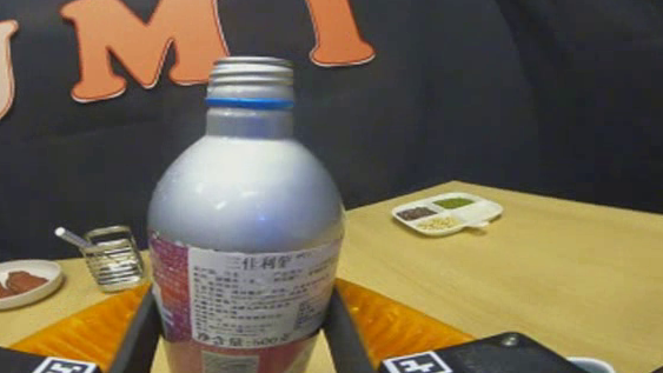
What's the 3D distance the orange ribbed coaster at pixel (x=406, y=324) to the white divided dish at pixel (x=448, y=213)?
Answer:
23.9 inches
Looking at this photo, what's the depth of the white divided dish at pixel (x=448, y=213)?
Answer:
27.3 inches
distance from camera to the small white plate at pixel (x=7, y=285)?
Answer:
19.6 inches
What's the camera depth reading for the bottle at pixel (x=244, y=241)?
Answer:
4.1 inches
